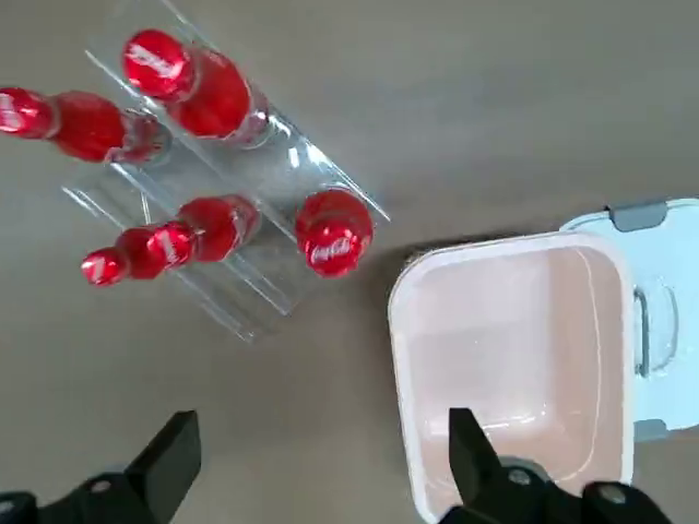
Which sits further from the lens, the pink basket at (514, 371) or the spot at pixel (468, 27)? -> The pink basket at (514, 371)
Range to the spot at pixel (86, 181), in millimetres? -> Approx. 516 millimetres
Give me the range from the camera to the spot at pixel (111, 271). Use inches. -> Approx. 12.9 inches
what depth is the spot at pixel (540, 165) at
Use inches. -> Approx. 20.4 inches
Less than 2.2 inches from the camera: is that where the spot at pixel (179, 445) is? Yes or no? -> No
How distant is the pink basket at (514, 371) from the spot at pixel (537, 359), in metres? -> Approx. 0.034 metres
